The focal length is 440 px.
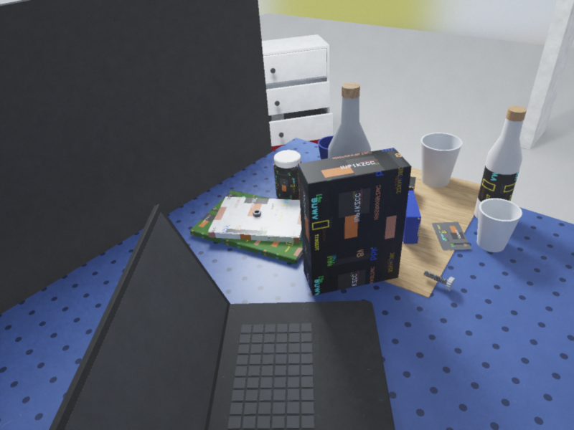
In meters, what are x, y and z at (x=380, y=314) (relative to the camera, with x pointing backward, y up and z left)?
(-0.712, -0.162, -0.153)

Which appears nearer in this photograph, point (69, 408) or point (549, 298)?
point (69, 408)

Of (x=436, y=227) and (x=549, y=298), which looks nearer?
(x=549, y=298)

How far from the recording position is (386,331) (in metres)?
0.684

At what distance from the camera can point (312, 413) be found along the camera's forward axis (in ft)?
1.869

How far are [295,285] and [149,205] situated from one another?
48.8cm

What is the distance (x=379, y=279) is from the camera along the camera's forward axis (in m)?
0.764

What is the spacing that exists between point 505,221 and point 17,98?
88.4 cm

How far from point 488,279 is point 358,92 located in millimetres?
393

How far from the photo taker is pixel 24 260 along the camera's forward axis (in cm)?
88.0

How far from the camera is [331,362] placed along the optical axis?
631mm

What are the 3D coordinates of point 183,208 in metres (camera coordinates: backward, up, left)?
(-0.998, 0.016, 0.237)

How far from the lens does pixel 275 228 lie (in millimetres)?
869

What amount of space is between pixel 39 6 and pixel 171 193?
1.613ft

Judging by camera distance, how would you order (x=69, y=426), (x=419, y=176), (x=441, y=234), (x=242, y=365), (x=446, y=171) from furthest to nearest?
(x=419, y=176) > (x=446, y=171) > (x=441, y=234) > (x=242, y=365) > (x=69, y=426)

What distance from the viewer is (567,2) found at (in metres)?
2.260

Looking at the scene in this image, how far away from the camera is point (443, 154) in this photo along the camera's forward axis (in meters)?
0.933
